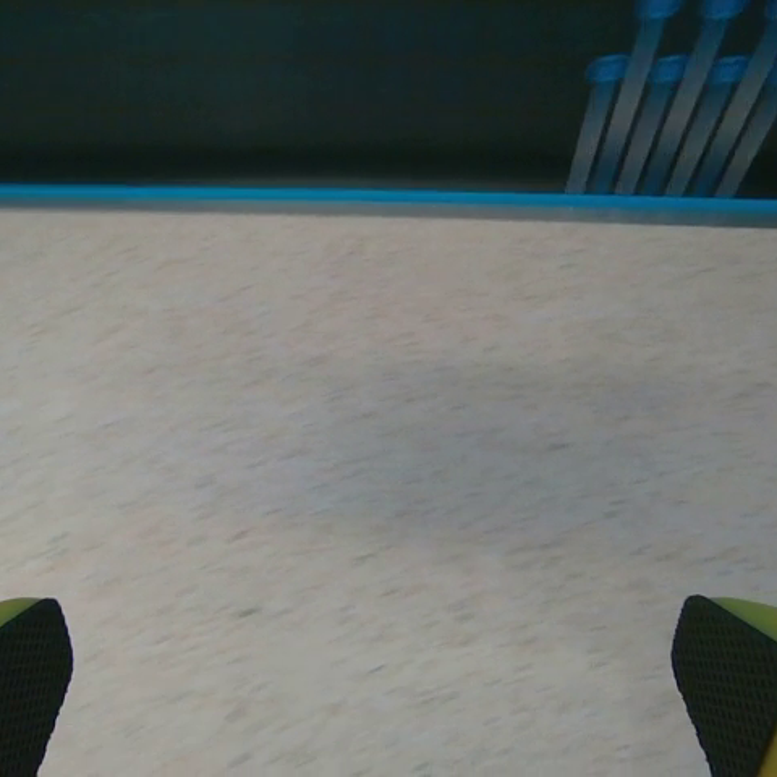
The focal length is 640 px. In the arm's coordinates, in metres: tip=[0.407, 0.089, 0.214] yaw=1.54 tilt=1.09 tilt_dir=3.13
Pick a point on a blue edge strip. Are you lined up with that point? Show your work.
Blue edge strip: pixel (360, 195)
Where the gripper would land if it went straight down: (383, 775)
Error right in the image ≈ -0.010 m
Error up in the image ≈ 0.372 m
Image right, in the arm's axes = (cos(yaw), sin(yaw)) = (cos(1.54), sin(1.54)) = (0.031, 1.000)
Image up, in the arm's axes = (-sin(yaw), cos(yaw)) = (-1.000, 0.031)
Move = error right · image right + error up · image up = -0.010 · (0.031, 1.000) + 0.372 · (-1.000, 0.031) = (-0.372, 0.002) m
Goal = tip + move = (0.407, 0.089) + (-0.372, 0.002) = (0.035, 0.091) m
Length of the move = √((-0.372)² + 0.002²) = 0.372 m
Lined up (within 0.02 m)? 0.372 ≥ 0.02, so no
